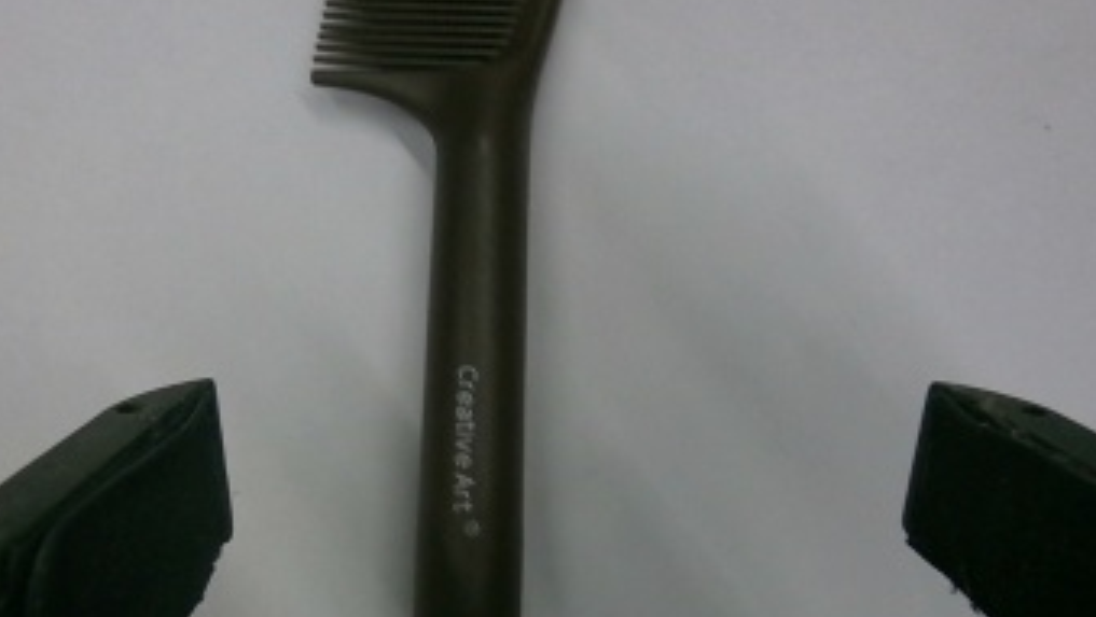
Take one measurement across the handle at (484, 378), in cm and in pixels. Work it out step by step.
True span ~ 1.8 cm
Opposite edges: (426, 377), (523, 380)
Span in the image = sqrt((523 - 426)**2 + (380 - 377)**2) = 97 px
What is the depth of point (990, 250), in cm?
15.6
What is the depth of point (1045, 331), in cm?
15.4
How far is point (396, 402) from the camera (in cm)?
13.9
